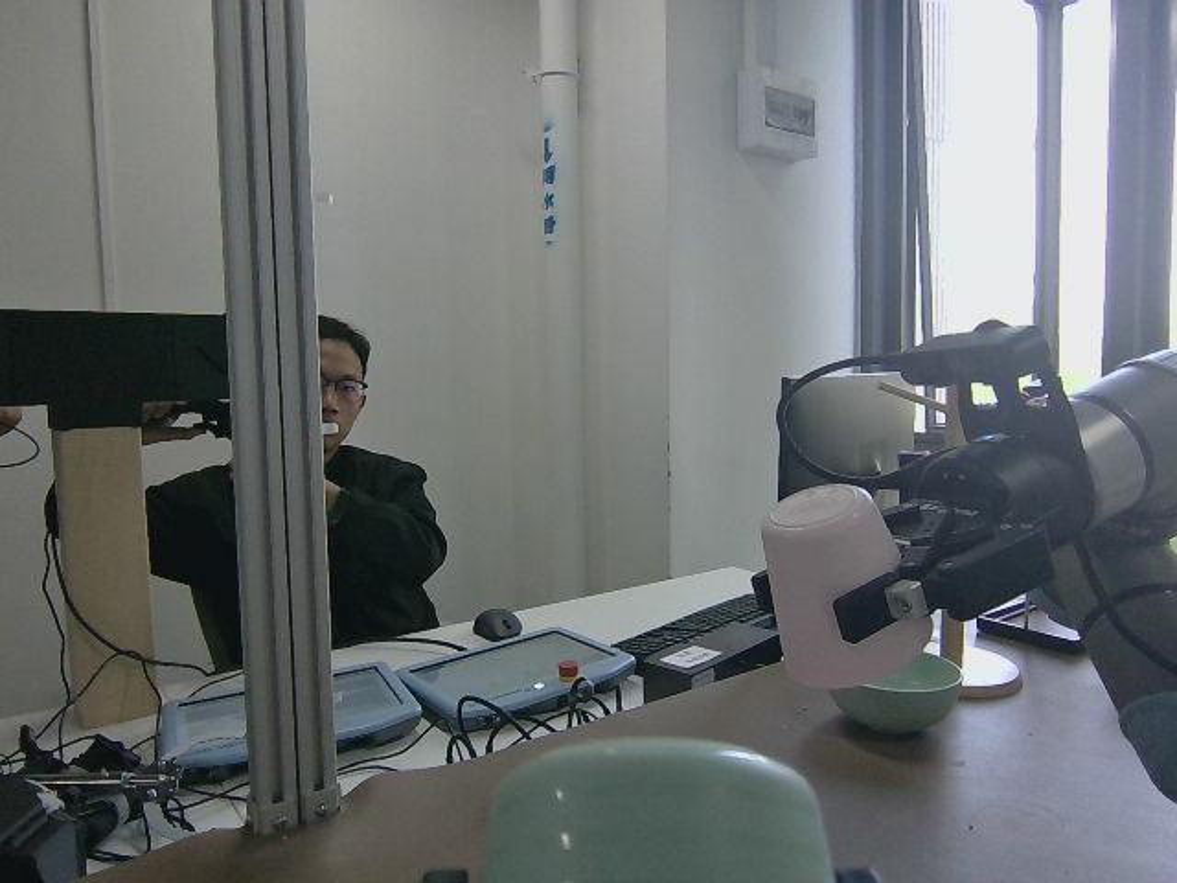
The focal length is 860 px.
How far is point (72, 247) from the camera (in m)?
2.23
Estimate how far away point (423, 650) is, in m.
1.39
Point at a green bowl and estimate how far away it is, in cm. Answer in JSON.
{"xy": [913, 698], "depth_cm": 80.1}
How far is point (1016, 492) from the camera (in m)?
0.43
